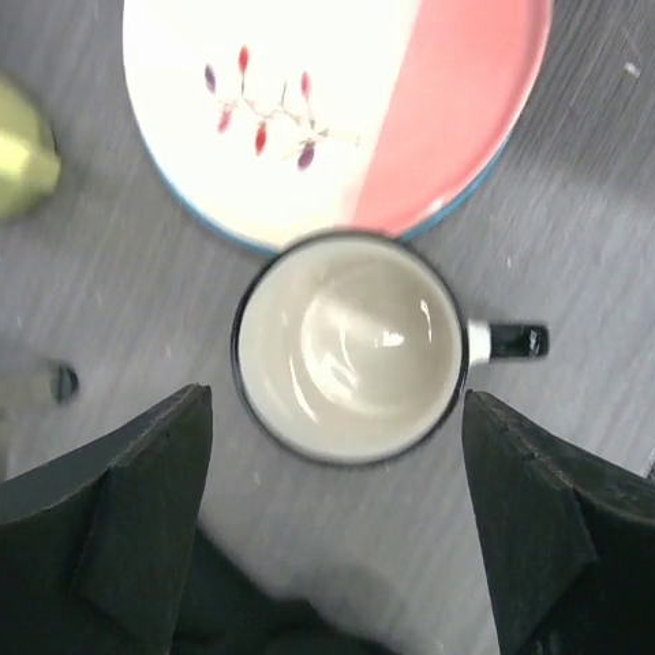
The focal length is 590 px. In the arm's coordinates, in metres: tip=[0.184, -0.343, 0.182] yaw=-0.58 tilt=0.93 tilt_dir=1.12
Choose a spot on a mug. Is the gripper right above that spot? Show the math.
Mug: pixel (359, 347)
Spot straight below the gripper: (377, 386)
Error right in the image: about -0.007 m
Error up in the image: about 0.016 m
Image right, in the arm's axes = (cos(yaw), sin(yaw)) = (cos(-0.58), sin(-0.58)) = (0.836, -0.548)
Image up, in the arm's axes = (-sin(yaw), cos(yaw)) = (0.548, 0.836)
Move = error right * image right + error up * image up = -0.007 * (0.836, -0.548) + 0.016 * (0.548, 0.836) = (0.003, 0.017) m
New position = tip + move = (0.184, -0.343) + (0.003, 0.017) = (0.187, -0.326) m
Distance to move = sqrt(0.003^2 + 0.017^2) = 0.017 m
Lined up (within 0.02 m)? 0.017 < 0.02, so yes
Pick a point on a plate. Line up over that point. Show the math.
Plate: pixel (326, 109)
Spot straight below the gripper: (377, 386)
Error right in the image: about -0.028 m
Error up in the image: about 0.132 m
Image right, in the arm's axes = (cos(yaw), sin(yaw)) = (cos(-0.58), sin(-0.58)) = (0.836, -0.548)
Image up, in the arm's axes = (-sin(yaw), cos(yaw)) = (0.548, 0.836)
Move = error right * image right + error up * image up = -0.028 * (0.836, -0.548) + 0.132 * (0.548, 0.836) = (0.049, 0.126) m
New position = tip + move = (0.184, -0.343) + (0.049, 0.126) = (0.233, -0.217) m
Distance to move = sqrt(0.049^2 + 0.126^2) = 0.135 m
Lined up to begin with (within 0.02 m)? 0.135 >= 0.02, so no
